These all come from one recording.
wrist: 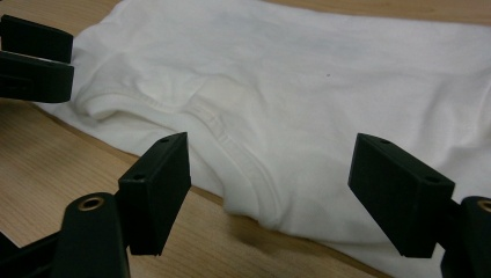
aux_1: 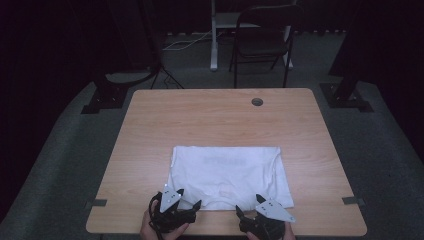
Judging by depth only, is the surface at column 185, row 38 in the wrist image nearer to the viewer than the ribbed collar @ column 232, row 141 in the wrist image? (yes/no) no
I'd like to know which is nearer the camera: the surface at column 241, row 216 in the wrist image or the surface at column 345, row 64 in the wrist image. The surface at column 241, row 216 in the wrist image, by the look of it.
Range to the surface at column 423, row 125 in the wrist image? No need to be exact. The depth is 15 cm.
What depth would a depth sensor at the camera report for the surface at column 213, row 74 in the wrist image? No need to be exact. 20 cm or so.
